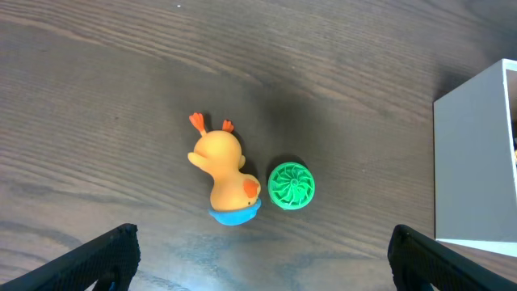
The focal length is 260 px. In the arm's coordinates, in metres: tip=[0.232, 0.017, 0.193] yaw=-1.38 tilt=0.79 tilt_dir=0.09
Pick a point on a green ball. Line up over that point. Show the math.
Green ball: at (292, 184)
Spot straight below the gripper: (239, 236)
Error right in the picture: about 0.053 m
Error up in the picture: about 0.054 m
Picture right, in the arm's axes = (cos(yaw), sin(yaw)) = (cos(-1.38), sin(-1.38)) = (0.190, -0.982)
Picture up, in the arm's axes = (-sin(yaw), cos(yaw)) = (0.982, 0.190)
Move = error right * picture right + error up * picture up = 0.053 * (0.190, -0.982) + 0.054 * (0.982, 0.190) = (0.063, -0.042) m
Target = tip + move = (0.232, 0.017) + (0.063, -0.042) = (0.295, -0.025) m
Distance to move = sqrt(0.063^2 + (-0.042)^2) = 0.076 m
Lined up to begin with (within 0.02 m)? 0.076 >= 0.02, so no
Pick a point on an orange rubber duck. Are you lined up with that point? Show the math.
Orange rubber duck: at (216, 157)
Spot straight below the gripper: (239, 236)
Error right in the picture: about -0.028 m
Error up in the picture: about 0.077 m
Picture right, in the arm's axes = (cos(yaw), sin(yaw)) = (cos(-1.38), sin(-1.38)) = (0.190, -0.982)
Picture up, in the arm's axes = (-sin(yaw), cos(yaw)) = (0.982, 0.190)
Move = error right * picture right + error up * picture up = -0.028 * (0.190, -0.982) + 0.077 * (0.982, 0.190) = (0.070, 0.042) m
Target = tip + move = (0.232, 0.017) + (0.070, 0.042) = (0.302, 0.059) m
Distance to move = sqrt(0.070^2 + 0.042^2) = 0.082 m
Lined up (within 0.02 m)? 0.082 >= 0.02, so no
